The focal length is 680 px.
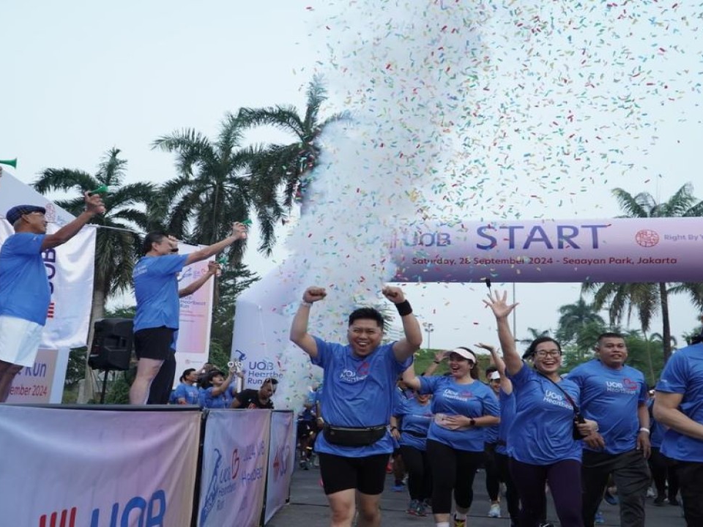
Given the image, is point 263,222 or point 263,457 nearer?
point 263,457

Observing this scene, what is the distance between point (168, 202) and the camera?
30.6 metres

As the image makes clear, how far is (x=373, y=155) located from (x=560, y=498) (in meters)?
5.12

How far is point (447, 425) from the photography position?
23.8 feet

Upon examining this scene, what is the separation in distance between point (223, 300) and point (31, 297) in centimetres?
4836

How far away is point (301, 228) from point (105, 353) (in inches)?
175

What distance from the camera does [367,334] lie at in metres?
5.18

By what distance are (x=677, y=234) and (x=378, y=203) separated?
551 cm

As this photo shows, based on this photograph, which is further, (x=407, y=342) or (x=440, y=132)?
(x=440, y=132)

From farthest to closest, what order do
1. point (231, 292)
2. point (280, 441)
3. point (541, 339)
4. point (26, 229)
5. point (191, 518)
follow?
point (231, 292) > point (280, 441) > point (541, 339) > point (26, 229) > point (191, 518)

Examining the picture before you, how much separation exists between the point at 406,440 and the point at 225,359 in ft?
124

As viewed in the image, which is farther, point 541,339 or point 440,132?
point 440,132

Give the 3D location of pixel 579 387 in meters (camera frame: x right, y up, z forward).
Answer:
(2.31, -1.26, 6.89)

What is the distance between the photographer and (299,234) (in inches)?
405

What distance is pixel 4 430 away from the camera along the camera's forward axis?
2394 mm

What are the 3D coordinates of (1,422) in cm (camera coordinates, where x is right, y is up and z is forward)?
(-123, -56, 237)

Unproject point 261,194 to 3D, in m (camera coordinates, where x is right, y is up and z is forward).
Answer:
(-3.63, 2.80, 27.41)

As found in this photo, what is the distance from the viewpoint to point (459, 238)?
11.5 meters

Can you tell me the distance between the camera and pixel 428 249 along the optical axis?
11.3 meters

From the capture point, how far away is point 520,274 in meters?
11.9

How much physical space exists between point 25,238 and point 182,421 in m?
2.11

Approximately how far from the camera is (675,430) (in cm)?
433

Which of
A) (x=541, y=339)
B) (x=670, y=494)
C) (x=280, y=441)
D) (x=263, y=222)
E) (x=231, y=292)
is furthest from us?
(x=231, y=292)
